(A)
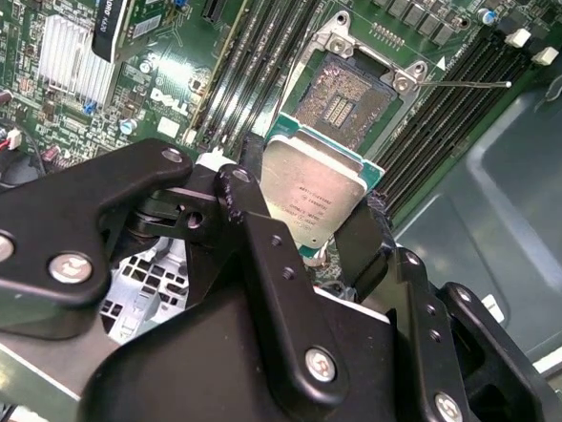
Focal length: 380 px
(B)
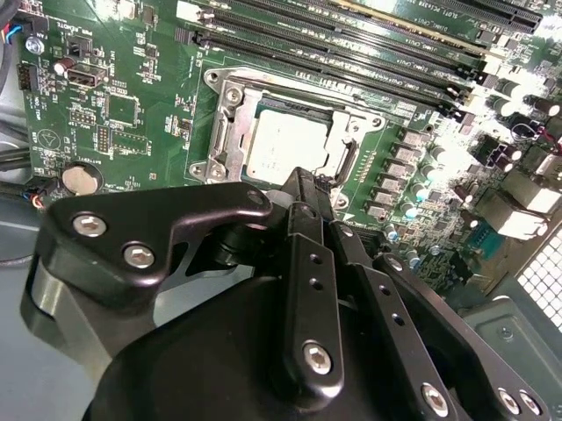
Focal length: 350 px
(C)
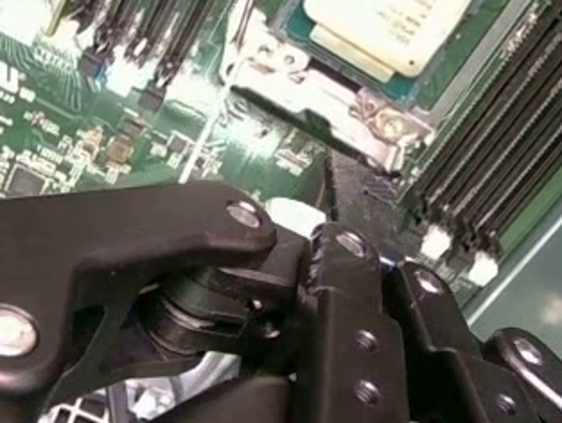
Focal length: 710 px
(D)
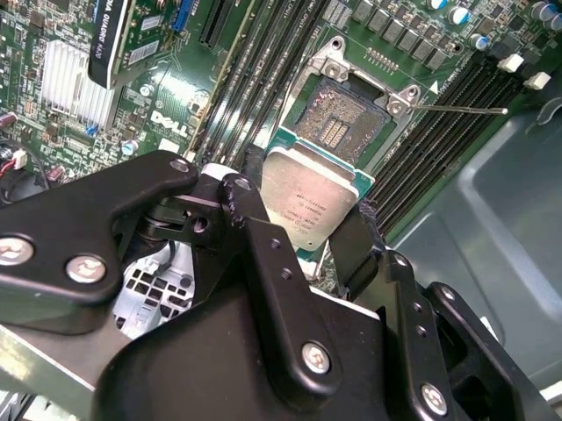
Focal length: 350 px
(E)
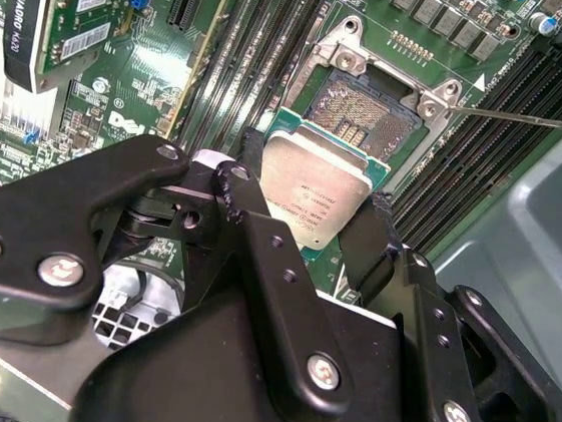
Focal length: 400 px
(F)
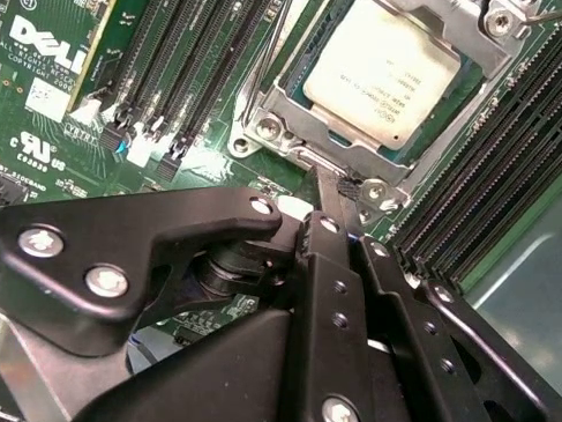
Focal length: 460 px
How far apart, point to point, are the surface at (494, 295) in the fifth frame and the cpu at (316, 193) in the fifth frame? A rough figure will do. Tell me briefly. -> Best guess: 0.11 m.
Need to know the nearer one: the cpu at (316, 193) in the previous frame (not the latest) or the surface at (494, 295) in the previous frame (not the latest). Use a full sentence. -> The cpu at (316, 193) in the previous frame (not the latest) is nearer.
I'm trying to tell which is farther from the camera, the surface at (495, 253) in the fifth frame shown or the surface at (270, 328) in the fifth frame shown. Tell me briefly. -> Farther: the surface at (495, 253) in the fifth frame shown
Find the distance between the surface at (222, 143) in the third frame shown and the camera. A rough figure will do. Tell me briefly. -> Somewhere near 0.24 m.
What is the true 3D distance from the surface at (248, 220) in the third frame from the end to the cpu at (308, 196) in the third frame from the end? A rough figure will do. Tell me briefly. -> Around 0.06 m, point to point.
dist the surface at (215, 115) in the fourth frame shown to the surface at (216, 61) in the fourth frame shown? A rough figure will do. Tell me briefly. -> Looks like 0.03 m.
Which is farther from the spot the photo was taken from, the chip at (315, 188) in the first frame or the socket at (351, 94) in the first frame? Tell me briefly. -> I think the socket.
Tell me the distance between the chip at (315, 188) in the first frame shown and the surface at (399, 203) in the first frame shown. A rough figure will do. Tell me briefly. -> Looks like 0.14 m.
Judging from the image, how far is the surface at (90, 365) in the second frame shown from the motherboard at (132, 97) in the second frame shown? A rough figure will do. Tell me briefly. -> Close to 0.16 m.
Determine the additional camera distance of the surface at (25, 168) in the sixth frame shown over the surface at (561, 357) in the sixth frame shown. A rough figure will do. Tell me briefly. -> Around 0.03 m deeper.
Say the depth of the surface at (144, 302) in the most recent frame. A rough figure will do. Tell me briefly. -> Roughly 0.07 m from the viewpoint.
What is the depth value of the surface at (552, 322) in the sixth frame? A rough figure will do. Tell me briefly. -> Depth: 0.16 m.
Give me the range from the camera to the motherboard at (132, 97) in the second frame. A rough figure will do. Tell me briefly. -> I'd say 0.19 m.
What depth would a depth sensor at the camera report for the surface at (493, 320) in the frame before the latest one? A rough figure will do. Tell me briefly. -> Maybe 0.11 m.
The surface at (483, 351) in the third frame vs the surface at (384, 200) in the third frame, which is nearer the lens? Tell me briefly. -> The surface at (483, 351) in the third frame, it seems.
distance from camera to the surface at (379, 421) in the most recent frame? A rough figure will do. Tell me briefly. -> 0.07 m, roughly.
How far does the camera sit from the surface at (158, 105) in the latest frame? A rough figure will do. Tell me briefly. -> 0.16 m from the camera.
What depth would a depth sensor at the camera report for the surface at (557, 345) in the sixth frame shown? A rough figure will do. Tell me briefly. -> Depth: 0.15 m.
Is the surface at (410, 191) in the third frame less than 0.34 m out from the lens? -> yes
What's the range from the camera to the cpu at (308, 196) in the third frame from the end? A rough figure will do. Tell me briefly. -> Around 0.15 m.
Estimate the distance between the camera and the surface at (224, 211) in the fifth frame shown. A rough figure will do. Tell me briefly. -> 0.10 m.
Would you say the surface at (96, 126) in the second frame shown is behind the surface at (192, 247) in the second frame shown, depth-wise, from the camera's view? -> yes
